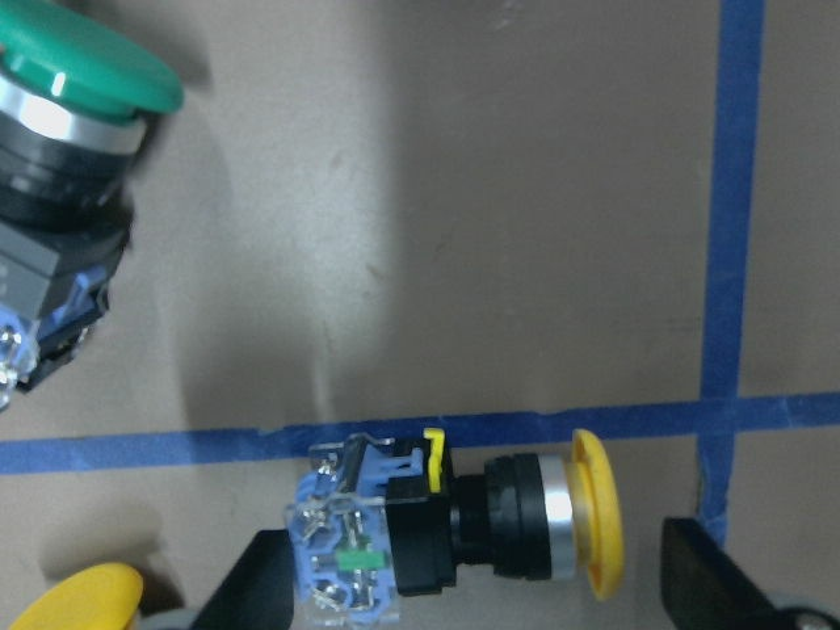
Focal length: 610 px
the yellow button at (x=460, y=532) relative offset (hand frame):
left: 0.2 inches, up: 0.5 inches and back: 0.9 inches
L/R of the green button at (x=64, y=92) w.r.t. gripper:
left
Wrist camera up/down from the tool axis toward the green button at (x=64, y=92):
up
